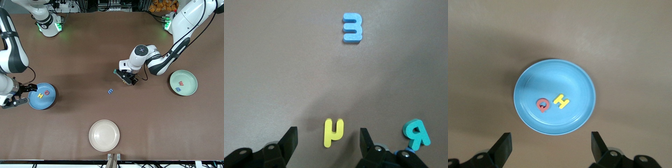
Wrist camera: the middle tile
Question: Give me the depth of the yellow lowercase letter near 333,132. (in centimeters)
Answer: 17 centimeters

